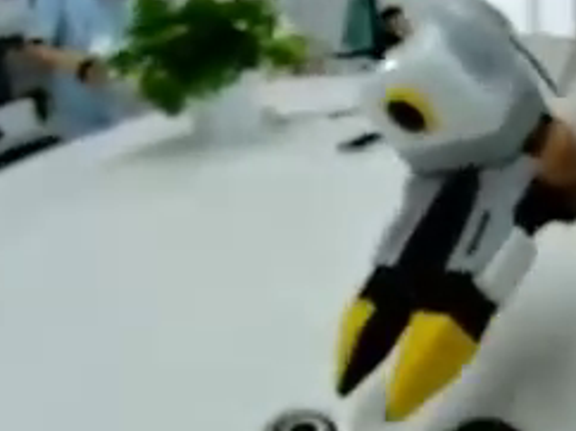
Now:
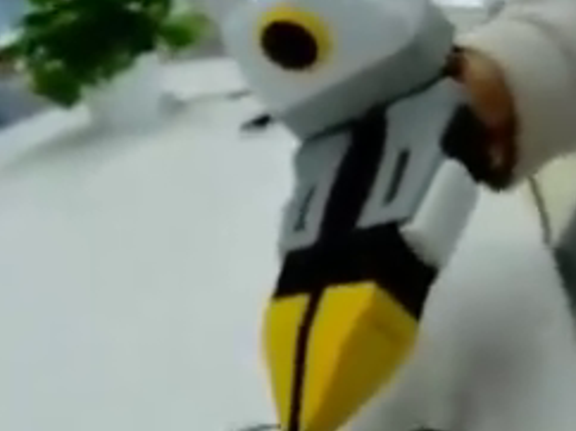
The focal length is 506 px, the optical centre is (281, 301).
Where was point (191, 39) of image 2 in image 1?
[294, 59]
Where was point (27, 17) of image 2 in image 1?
[135, 28]
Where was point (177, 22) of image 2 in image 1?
[280, 42]
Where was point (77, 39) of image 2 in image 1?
[185, 52]
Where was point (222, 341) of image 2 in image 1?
[317, 337]
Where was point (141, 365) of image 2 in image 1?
[245, 351]
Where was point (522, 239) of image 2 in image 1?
out of view
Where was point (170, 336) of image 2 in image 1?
[271, 329]
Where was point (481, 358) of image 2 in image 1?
[539, 368]
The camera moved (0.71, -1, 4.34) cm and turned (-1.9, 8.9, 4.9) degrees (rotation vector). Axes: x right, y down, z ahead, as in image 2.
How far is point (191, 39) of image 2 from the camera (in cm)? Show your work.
Same point in image 1: (294, 59)
Lens distortion: too large to triangulate
Estimated depth: about 76.7 cm
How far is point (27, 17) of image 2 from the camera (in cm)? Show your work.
Same point in image 1: (135, 28)
Lens distortion: too large to triangulate
Estimated depth: about 68.5 cm
